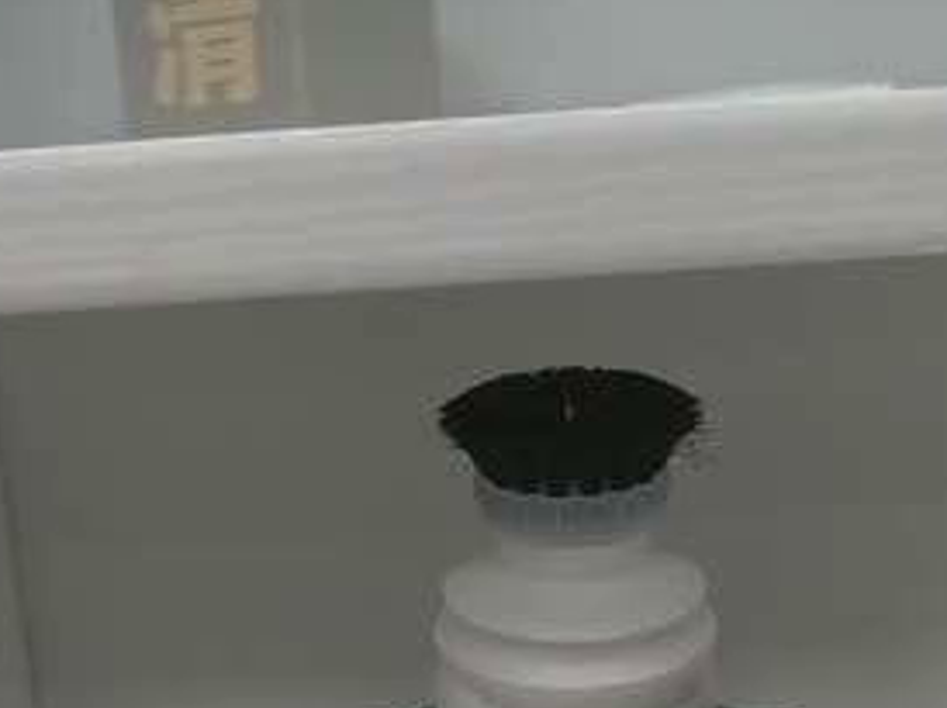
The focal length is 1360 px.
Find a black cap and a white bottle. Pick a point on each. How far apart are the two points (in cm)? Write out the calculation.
Black cap: pixel (551, 454), depth ≈ 17.4 cm
White bottle: pixel (575, 637), depth ≈ 17.6 cm
Gap across the image ≈ 2.4 cm
Depth gap = 17.6 - 17.4 = 0.2 cm
Distance = √(gap across the image² + depth gap²) = √(2.4² + 0.2²) = 2.4 cm
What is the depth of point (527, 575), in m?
0.179
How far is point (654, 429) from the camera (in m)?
0.176
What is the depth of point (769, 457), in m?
0.242
